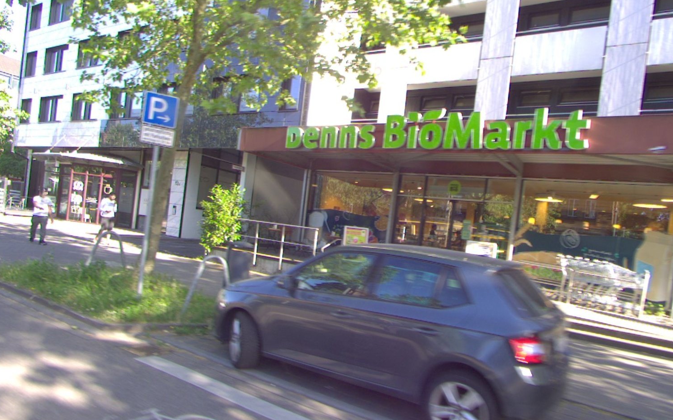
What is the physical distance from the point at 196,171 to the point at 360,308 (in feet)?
68.1

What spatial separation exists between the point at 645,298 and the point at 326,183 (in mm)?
11637

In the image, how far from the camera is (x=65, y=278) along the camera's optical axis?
7.33 m

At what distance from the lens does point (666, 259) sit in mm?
10372

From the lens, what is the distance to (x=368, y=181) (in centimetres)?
1776

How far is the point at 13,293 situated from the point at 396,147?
315 inches

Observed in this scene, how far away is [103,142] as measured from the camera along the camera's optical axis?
25431 mm

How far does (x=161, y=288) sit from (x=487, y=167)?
9770 mm

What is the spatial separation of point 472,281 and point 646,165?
7.80 metres

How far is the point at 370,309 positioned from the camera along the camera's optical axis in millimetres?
3869

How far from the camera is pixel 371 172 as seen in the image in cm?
1559

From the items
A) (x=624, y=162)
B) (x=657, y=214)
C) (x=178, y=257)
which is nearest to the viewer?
(x=624, y=162)

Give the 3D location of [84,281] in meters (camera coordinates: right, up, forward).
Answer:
(-3.85, -1.07, 7.04)

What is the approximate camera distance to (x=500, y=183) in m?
14.0

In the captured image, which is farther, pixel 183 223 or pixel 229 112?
pixel 183 223

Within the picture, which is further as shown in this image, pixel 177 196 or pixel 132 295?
pixel 177 196

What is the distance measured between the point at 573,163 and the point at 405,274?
31.9ft

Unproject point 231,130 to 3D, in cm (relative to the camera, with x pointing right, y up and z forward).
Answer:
(-440, 322, 1953)

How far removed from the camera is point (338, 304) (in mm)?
4016

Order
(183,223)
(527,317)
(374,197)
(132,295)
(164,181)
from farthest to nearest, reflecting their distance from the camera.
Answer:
(183,223) → (374,197) → (164,181) → (132,295) → (527,317)

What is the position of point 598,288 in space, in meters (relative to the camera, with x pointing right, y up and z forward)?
(6.16, -1.77, 9.94)

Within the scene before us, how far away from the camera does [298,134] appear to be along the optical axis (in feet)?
42.4

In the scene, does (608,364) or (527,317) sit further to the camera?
(608,364)
